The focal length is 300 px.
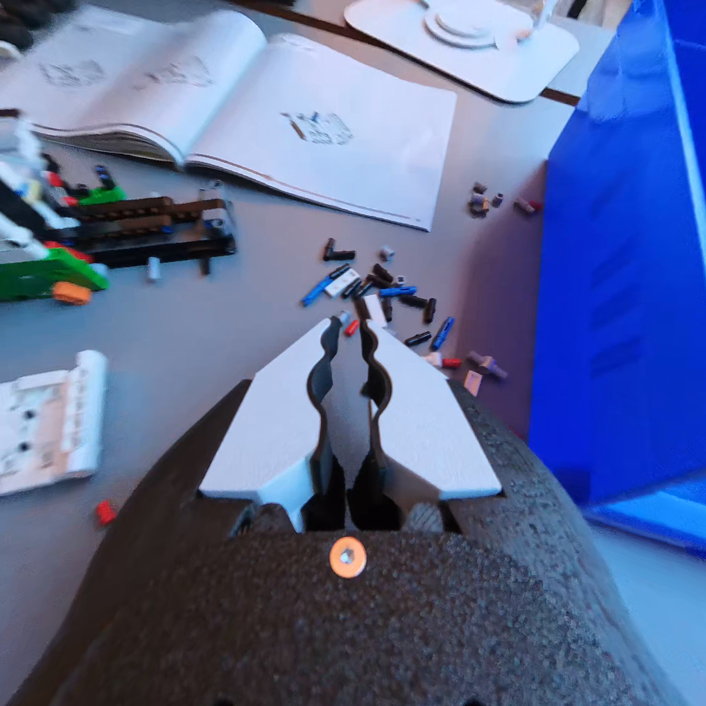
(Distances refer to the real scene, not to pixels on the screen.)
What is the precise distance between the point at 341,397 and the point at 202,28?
347 millimetres

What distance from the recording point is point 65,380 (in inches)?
6.13

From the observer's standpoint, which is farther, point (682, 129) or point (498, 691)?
point (682, 129)

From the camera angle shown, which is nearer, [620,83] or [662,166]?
[662,166]

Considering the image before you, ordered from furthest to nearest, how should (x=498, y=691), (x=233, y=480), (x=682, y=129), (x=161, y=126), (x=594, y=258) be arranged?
(x=161, y=126) → (x=594, y=258) → (x=682, y=129) → (x=233, y=480) → (x=498, y=691)

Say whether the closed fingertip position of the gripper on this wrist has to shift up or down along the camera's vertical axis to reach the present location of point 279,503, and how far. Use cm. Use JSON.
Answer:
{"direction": "down", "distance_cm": 4.9}

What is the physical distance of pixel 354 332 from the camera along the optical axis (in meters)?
0.185

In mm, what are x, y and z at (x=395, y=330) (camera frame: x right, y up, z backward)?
(27, 14, -188)

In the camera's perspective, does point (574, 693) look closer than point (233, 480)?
Yes

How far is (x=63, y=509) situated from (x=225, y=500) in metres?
0.142

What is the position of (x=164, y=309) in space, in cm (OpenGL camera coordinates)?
(-11.6, 2.7, -18.3)

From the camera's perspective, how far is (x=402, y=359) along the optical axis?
10.4 centimetres

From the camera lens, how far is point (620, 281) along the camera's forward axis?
124 mm

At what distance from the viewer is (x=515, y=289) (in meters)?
0.206

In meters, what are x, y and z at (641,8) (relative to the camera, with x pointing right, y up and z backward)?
(0.159, 0.190, -0.163)

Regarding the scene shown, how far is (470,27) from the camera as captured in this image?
0.310 m

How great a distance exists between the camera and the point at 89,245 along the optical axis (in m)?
0.182

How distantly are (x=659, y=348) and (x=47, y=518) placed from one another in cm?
25.9

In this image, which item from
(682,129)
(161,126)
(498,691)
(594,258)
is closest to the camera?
(498,691)

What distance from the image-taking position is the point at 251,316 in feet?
0.608

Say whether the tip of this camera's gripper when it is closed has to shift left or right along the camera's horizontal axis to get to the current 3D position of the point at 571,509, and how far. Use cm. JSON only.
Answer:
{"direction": "right", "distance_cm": 4.5}

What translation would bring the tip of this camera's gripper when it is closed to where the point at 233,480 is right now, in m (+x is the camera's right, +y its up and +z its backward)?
(-0.026, -0.043, 0.087)

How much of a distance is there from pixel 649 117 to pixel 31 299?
0.337 meters

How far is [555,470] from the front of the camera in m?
0.135

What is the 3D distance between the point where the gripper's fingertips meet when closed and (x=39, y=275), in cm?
17.4

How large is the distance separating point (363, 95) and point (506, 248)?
19.3 cm

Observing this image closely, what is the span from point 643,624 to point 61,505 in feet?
0.919
